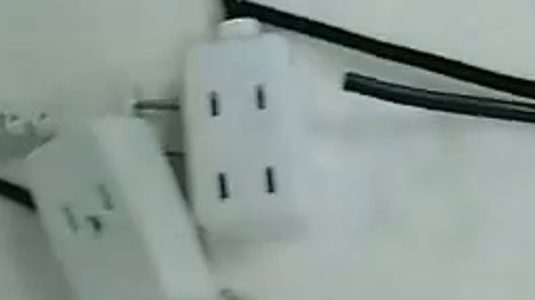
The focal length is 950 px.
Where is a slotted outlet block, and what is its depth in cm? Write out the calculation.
Position in the image: (248, 132)
Endpoints: (187, 135), (305, 124)
Span in the image = √((305 − 187)² + (135 − 124)²) = 119 px
Real span ≈ 2.9 cm
Distance = focal length × real span / span in the image = 950 × 2.9 / 119 = 23.2 cm
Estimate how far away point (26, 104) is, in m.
0.260
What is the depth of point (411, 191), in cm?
24.6
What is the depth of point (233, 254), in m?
0.247
